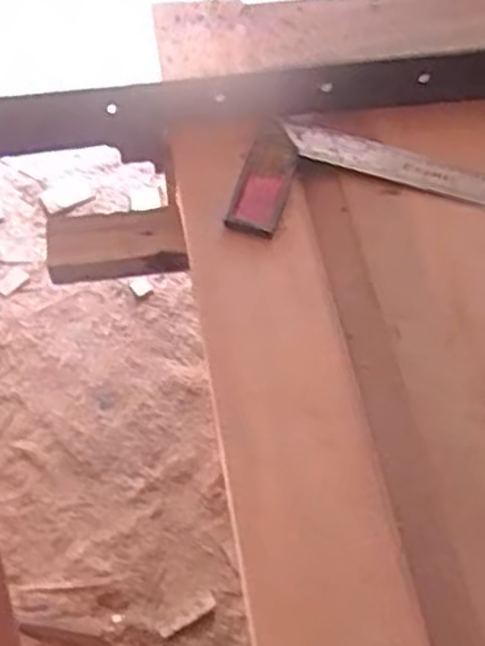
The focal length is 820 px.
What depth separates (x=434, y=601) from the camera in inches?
20.43

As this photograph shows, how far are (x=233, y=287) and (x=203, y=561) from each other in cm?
82.3

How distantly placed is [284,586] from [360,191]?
0.330 metres

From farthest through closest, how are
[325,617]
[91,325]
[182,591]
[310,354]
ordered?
[91,325] > [182,591] > [310,354] > [325,617]

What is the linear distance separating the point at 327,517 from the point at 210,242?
235 millimetres

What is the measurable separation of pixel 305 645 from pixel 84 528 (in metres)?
0.907

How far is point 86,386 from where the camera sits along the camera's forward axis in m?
1.472

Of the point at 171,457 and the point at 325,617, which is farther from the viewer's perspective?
the point at 171,457

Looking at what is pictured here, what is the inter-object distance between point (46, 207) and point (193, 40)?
93.7cm

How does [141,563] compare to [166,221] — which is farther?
[141,563]

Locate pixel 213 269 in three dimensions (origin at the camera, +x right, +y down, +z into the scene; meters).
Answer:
(-0.023, -0.042, 0.633)

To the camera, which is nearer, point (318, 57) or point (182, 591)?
point (318, 57)

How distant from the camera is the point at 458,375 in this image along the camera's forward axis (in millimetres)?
594

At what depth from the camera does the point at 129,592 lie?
1303mm

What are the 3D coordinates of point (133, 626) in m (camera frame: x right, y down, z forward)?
(-0.168, 0.466, 1.282)

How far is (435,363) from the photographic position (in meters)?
0.598

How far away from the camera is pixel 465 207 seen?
0.677 m

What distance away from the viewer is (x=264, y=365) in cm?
59.1

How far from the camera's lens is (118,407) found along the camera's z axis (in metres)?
1.444

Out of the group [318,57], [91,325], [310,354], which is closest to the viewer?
[310,354]

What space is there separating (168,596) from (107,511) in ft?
0.561

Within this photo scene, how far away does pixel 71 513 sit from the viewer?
4.456 ft

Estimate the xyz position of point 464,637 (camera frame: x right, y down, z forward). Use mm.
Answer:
(135, 191, 510)
